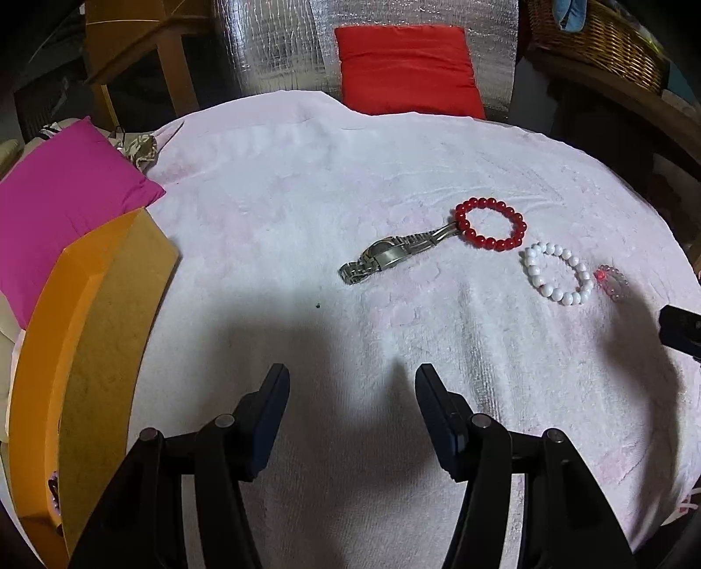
Looking at this photo, is the pale pink towel located at (306,197) or the silver metal watch located at (386,256) farther from where the picture was taken?
the pale pink towel
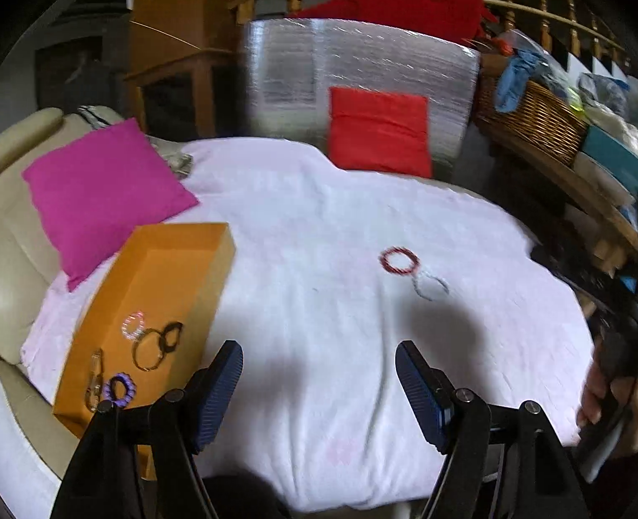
Looking at this photo, is the pale pink cloth located at (317,225) or the orange box located at (184,258) farther from where the picture was taken?
the pale pink cloth
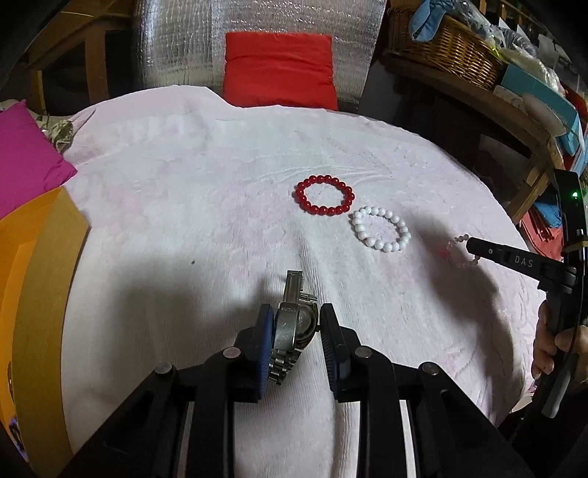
Looking at this photo, is the steel watch located at (294,324) or the pink cloth located at (221,184) farther from where the picture was taken?
the pink cloth
